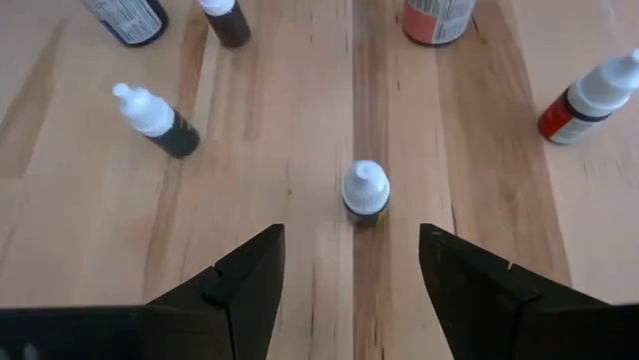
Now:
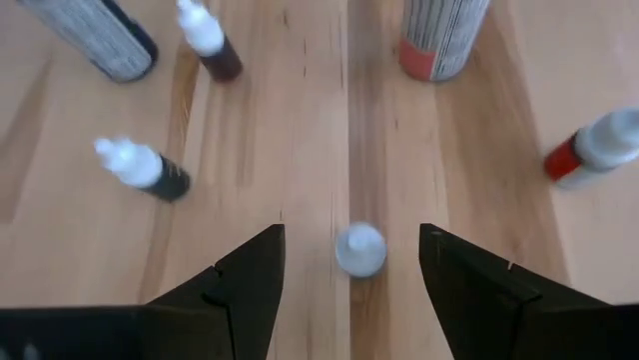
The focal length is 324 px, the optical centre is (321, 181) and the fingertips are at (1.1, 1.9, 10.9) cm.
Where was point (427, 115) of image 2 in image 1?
[429, 77]
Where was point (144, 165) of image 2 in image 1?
[157, 113]
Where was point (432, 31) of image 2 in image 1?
out of view
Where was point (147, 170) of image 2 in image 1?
[160, 119]
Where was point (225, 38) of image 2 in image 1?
[236, 2]
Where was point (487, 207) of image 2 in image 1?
[484, 161]
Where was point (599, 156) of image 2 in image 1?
[592, 105]
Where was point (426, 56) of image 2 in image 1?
[429, 18]
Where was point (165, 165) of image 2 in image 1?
[177, 117]
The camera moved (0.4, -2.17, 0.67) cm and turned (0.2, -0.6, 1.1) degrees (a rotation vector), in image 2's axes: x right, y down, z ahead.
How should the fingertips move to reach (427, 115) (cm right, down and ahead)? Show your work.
Match in image 1: (429, 77)
Lens distortion: small
Corrected for the turn = (429, 77) rotated by (-0.2, 0.6, -1.1) degrees = (431, 76)
Shift in y = 76 − 115 = -39 px
Pixels from centre = 76 − 181 = -105 px
Depth = (focal length × move down − pixels from centre × move ahead) / shift = (324 × (-2.17) − (-105) × 0.67) / (-39) = (-703.08 − (-70.35)) / (-39) = -632.73 / (-39) = 16.2 cm
Right of the camera = (x − centre x) × depth / focal length = (427 − 321) × 16.2 / 324 = 5.3 cm
Down from the camera = (y − centre y) × depth / focal length = (115 − 181) × 16.2 / 324 = -3.3 cm
From the fingertips = (right, down, depth) − fingertips = (5.3, -3.3, 16.2) − (1.1, 1.9, 10.9) = (4.2, -5.2, 5.3) cm
If I closed now, would that point be between the fingertips? no
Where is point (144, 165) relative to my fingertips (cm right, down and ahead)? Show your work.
Match in image 1: (157, 113)
Lens distortion: small
Corrected for the turn = (157, 113) rotated by (-0.2, 0.6, -1.1) degrees = (160, 118)
Shift in y = 118 − 165 = -47 px
Pixels from centre = 118 − 181 = -63 px
Depth = (focal length × move down − pixels from centre × move ahead) / shift = (324 × (-2.17) − (-63) × 0.67) / (-47) = (-703.08 − (-42.21)) / (-47) = -660.87 / (-47) = 14.1 cm
Right of the camera = (x − centre x) × depth / focal length = (144 − 321) × 14.1 / 324 = -7.7 cm
Down from the camera = (y − centre y) × depth / focal length = (165 − 181) × 14.1 / 324 = -0.7 cm
From the fingertips = (right, down, depth) − fingertips = (-7.7, -0.7, 14.1) − (1.1, 1.9, 10.9) = (-8.8, -2.6, 3.2) cm
If I closed now, would that point be between the fingertips? no
